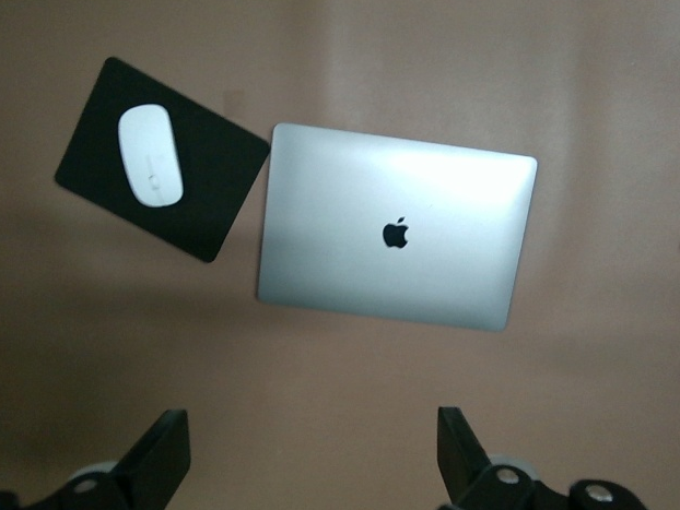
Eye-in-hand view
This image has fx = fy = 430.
Camera-to-point column 276, row 79 range, in millimetres? Leave out the unit. -> 471
Camera-to-point column 350, row 419 range, in millimetres? Leave out the unit. -> 539
Camera-to-point column 3, row 213 range, in millimetres? Leave out the unit. -> 496
